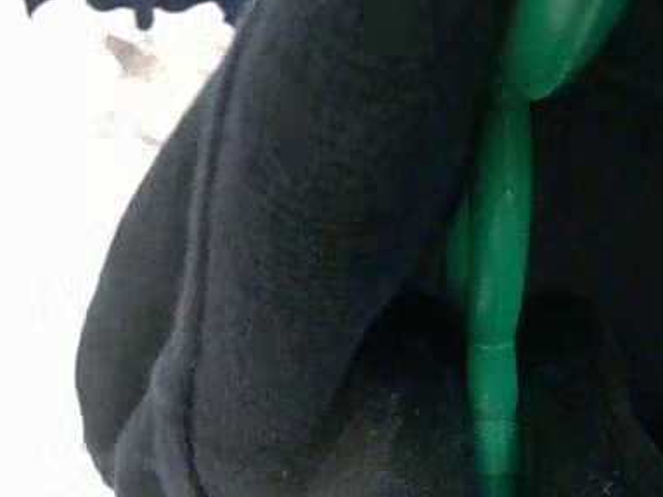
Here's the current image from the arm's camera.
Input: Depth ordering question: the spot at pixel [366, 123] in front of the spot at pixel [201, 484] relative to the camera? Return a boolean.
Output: True
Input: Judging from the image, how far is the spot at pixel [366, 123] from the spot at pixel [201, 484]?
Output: 59 mm
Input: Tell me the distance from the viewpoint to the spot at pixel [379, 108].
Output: 63 mm
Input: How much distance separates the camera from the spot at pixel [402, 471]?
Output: 58 mm
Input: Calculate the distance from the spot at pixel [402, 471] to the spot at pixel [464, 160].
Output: 31 mm
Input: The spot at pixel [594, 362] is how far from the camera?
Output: 69 mm
